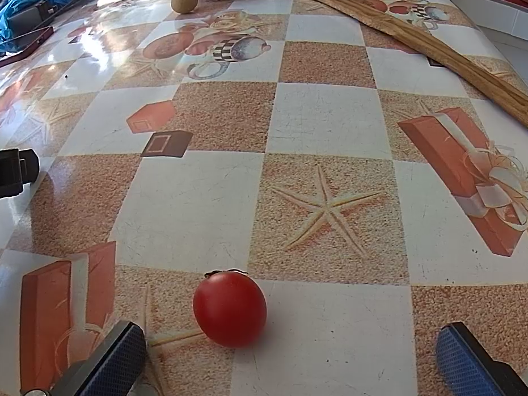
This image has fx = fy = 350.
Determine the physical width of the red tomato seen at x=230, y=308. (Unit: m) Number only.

0.023

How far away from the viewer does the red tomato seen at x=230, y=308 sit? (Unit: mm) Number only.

100

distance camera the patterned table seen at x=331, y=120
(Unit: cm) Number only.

18.0

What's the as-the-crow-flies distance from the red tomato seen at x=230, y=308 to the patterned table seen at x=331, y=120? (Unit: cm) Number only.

12.0

